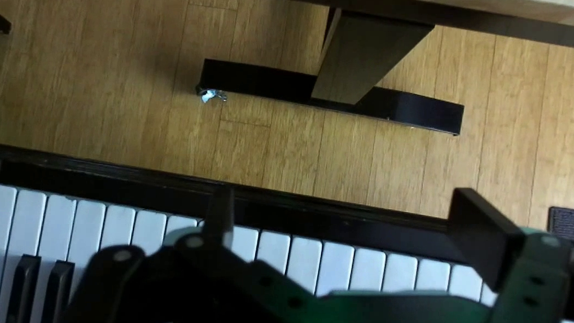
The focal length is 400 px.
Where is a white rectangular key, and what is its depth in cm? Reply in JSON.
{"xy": [337, 253], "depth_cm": 29.5}
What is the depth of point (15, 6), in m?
1.092
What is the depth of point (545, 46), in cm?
102.8
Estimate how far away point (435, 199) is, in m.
1.016
